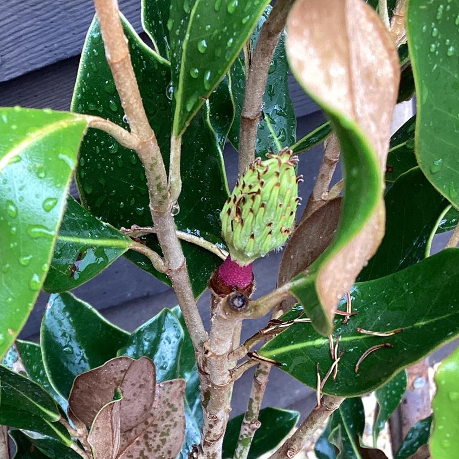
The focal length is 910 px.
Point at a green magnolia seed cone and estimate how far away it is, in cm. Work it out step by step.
Position in the image: (261, 207)
Endpoints: (238, 262), (286, 148)
Size in the image = sqrt((286 - 238)^2 + (262 - 148)^2) = 124 px
Real size ≈ 4.4 cm
Distance from the camera = focal length * real size / size in the image = 910 * 4.4 / 124 = 32.3 cm
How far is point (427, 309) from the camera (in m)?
0.340
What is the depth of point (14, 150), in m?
0.281
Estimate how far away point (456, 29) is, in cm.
33.4
